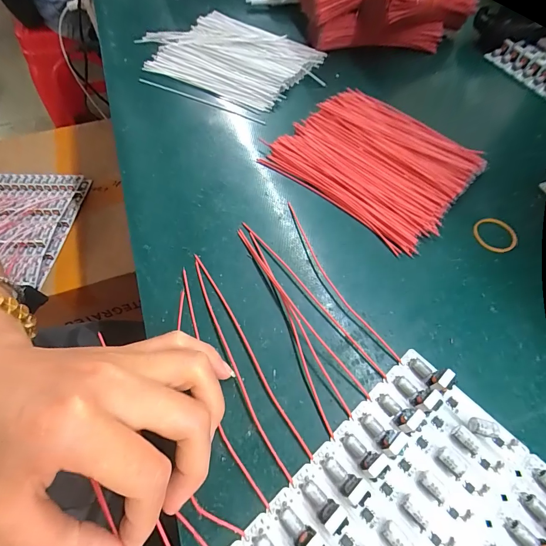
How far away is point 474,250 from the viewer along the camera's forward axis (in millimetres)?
245

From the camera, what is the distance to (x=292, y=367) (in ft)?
0.640

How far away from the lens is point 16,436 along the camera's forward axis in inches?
4.52

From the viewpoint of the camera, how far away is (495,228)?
25.3cm

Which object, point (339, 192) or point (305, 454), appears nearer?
point (305, 454)

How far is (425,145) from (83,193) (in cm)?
65.7

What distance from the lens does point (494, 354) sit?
0.666ft

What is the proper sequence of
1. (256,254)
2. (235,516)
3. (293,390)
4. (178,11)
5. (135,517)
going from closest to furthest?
(135,517)
(235,516)
(293,390)
(256,254)
(178,11)

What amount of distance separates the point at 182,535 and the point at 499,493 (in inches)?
6.12

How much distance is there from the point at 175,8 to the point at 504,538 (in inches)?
23.90

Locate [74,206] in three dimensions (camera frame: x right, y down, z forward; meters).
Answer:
(-0.398, -0.133, 0.659)

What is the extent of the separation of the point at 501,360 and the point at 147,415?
203 millimetres

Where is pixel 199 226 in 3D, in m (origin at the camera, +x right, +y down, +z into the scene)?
(-0.055, -0.035, 0.246)

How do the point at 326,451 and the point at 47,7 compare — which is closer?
the point at 326,451

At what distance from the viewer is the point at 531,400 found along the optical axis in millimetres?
190

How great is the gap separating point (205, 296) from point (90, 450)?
0.109 meters

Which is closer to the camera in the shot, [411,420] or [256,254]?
[411,420]

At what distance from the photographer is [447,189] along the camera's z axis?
265 mm

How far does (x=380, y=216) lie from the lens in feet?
0.834

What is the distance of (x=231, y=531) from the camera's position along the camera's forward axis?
0.152 m

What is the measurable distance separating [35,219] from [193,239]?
20.58 inches

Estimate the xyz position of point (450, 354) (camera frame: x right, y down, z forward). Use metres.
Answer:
(0.109, 0.050, 0.201)

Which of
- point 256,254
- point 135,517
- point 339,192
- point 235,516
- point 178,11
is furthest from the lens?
point 178,11
